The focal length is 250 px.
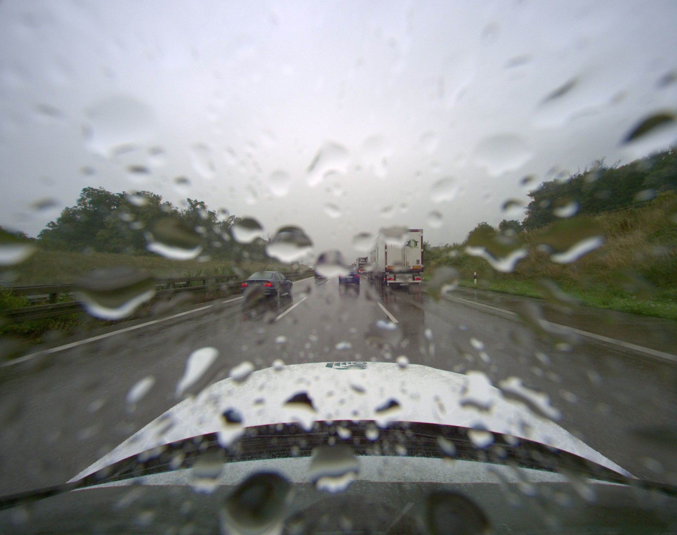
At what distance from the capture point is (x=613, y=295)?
35.9 ft

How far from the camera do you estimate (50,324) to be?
20.1ft

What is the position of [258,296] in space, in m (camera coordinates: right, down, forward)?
(-3.93, 1.38, 11.74)

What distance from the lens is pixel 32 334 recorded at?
5869 millimetres

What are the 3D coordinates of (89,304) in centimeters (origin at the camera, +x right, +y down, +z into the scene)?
(-695, 103, 693)

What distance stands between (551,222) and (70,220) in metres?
108

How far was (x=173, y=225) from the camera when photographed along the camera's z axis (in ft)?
241

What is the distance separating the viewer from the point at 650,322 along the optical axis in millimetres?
7559

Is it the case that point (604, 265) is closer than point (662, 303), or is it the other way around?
point (662, 303)

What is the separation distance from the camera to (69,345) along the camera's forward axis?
526 cm

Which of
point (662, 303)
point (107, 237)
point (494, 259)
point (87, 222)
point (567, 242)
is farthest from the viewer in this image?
point (87, 222)

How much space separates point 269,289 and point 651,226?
1930cm

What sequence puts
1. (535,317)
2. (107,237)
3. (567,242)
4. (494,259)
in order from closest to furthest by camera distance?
1. (535,317)
2. (567,242)
3. (494,259)
4. (107,237)

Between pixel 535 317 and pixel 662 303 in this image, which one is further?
pixel 662 303

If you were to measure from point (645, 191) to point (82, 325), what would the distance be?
11167 centimetres

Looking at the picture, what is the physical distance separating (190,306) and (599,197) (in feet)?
363

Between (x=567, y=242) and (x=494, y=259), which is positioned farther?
(x=494, y=259)

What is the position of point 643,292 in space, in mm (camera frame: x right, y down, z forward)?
(11853, 1050, 9985)

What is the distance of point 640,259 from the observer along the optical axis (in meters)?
11.8

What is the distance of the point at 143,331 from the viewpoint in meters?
6.63

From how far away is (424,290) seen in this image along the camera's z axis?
55.4 ft

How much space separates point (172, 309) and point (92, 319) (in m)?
2.55

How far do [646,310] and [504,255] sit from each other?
17.1m
